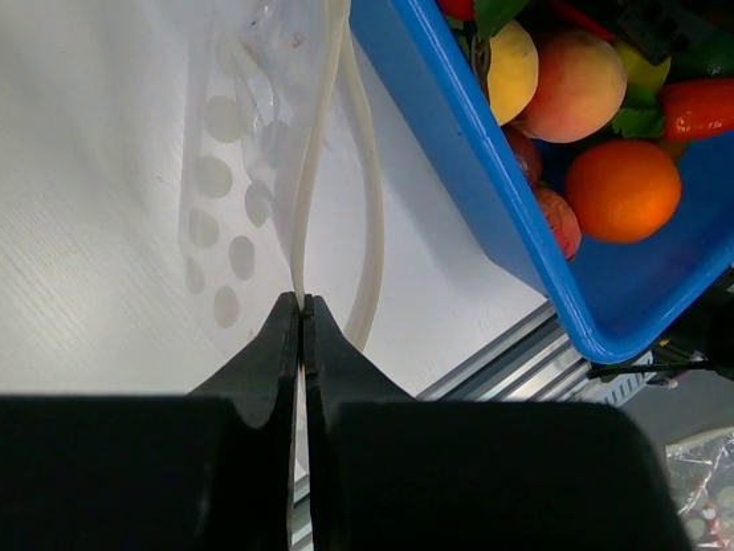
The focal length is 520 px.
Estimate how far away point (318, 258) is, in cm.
37.5
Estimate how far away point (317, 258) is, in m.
0.375
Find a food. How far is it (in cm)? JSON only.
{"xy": [623, 183], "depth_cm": 34.6}
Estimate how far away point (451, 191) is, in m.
0.389
